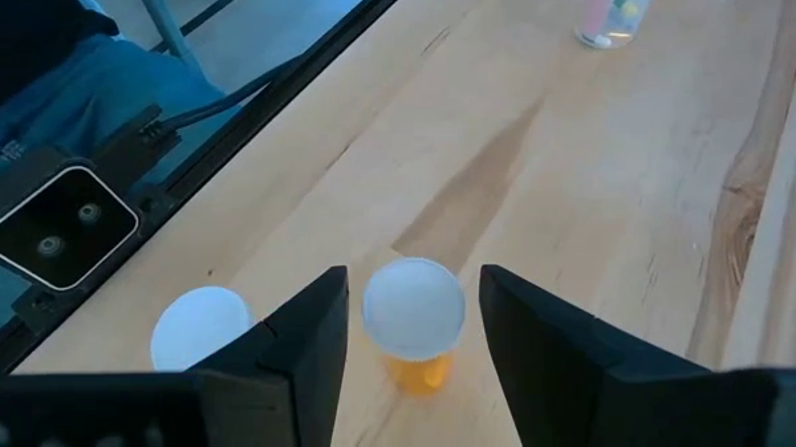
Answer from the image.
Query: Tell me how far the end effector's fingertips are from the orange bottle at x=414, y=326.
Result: roughly 1.7 cm
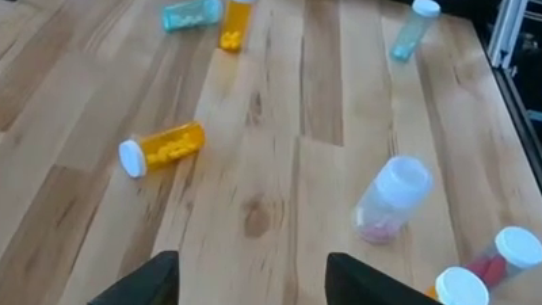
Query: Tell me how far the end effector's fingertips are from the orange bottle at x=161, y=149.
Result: roughly 23.0 cm
